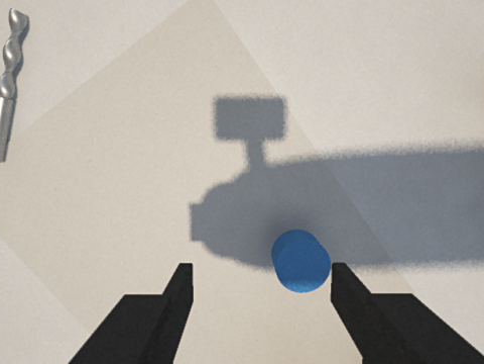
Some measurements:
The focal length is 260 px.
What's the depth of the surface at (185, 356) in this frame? About 25 cm
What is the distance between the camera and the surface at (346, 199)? About 23 cm
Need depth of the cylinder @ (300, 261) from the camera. About 21 cm
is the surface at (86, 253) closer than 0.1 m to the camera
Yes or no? No
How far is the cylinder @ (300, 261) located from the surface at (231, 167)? About 10 cm
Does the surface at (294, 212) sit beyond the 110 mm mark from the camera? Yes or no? Yes
